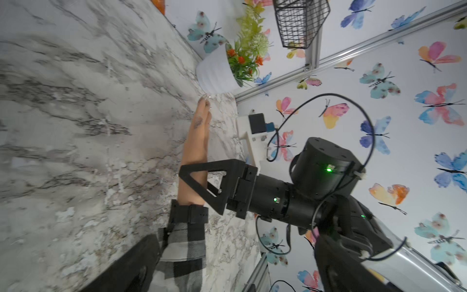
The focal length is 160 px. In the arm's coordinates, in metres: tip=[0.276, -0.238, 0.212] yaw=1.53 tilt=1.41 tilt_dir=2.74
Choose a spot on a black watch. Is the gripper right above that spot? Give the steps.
Black watch: at (192, 213)
Where the gripper would land: (46, 265)
Error right in the image ≈ 0.068 m
Error up in the image ≈ 0.053 m
Image right, in the arm's axes = (cos(yaw), sin(yaw)) = (cos(1.53), sin(1.53)) = (0.041, 0.999)
Image up, in the arm's axes = (-sin(yaw), cos(yaw)) = (-0.999, 0.041)
Move = error right * image right + error up * image up = 0.068 * (0.041, 0.999) + 0.053 * (-0.999, 0.041) = (-0.050, 0.070) m
New position = tip + move = (0.276, -0.238) + (-0.050, 0.070) = (0.226, -0.168) m
Length of the move = sqrt((-0.050)^2 + 0.070^2) = 0.086 m
Lined up (within 0.02 m)? 0.086 >= 0.02, so no
